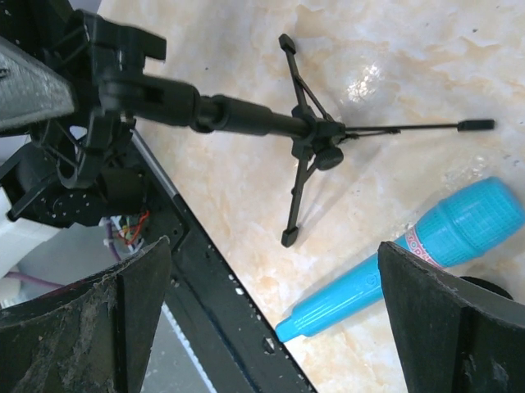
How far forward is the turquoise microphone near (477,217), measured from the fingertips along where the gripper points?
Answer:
2.1 in
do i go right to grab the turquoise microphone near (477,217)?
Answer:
Yes
